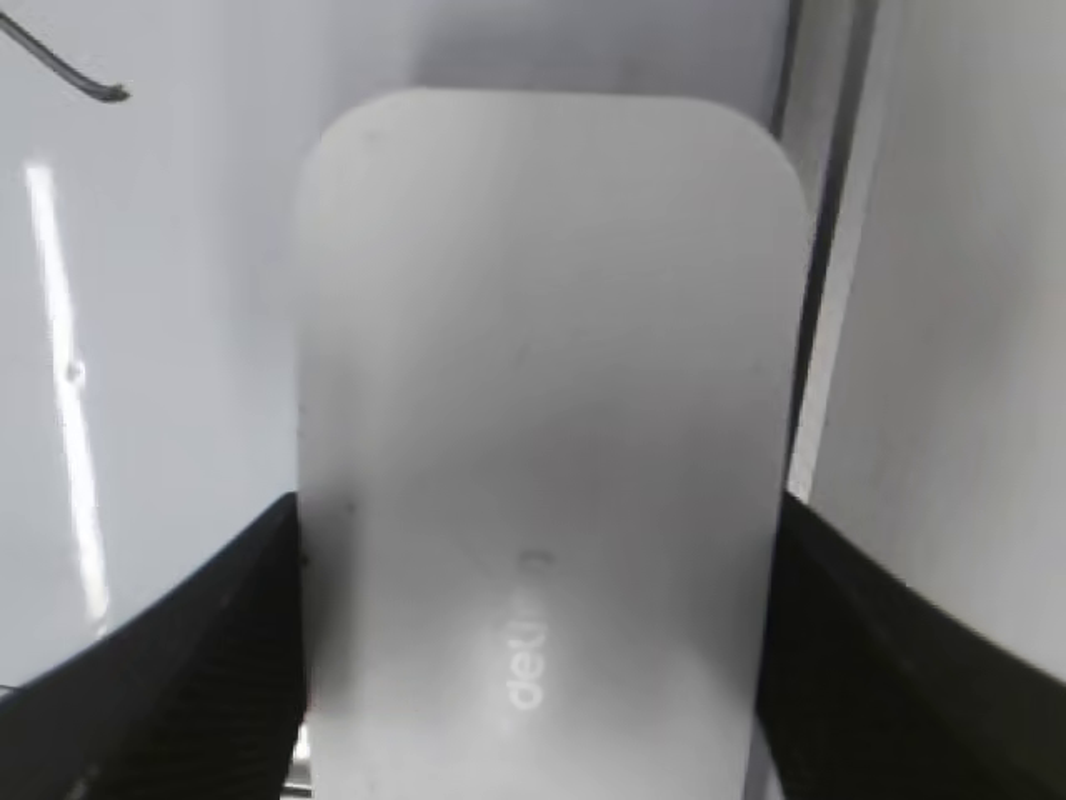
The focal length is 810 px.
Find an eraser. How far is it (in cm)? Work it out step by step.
Pixel: (533, 415)
Endpoints: (300, 444), (785, 444)
Apparent size = 785 - 300 = 485 px
Actual size ≈ 6.2 cm
Distance from the camera = focal length × actual size / apparent size = 810 × 6.2 / 485 = 10.4 cm
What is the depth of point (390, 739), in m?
0.11
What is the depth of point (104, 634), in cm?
18.3
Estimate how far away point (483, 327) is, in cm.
10.2
